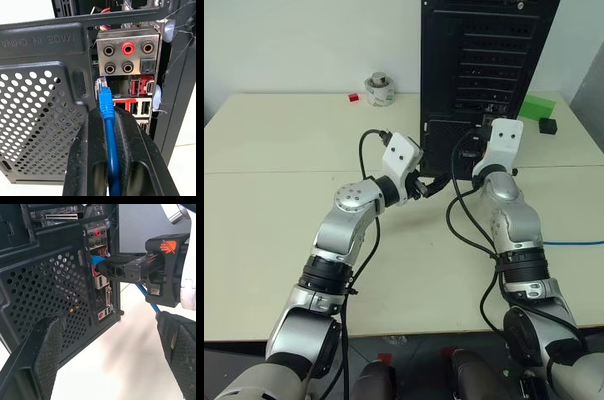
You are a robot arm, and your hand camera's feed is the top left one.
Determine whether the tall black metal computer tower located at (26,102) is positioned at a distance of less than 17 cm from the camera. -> yes
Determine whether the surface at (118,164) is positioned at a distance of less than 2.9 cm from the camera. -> no
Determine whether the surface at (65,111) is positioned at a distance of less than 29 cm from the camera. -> yes
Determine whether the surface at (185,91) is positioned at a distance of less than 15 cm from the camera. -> yes
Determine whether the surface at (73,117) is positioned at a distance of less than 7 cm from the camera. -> no
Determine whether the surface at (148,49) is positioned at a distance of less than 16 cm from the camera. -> yes
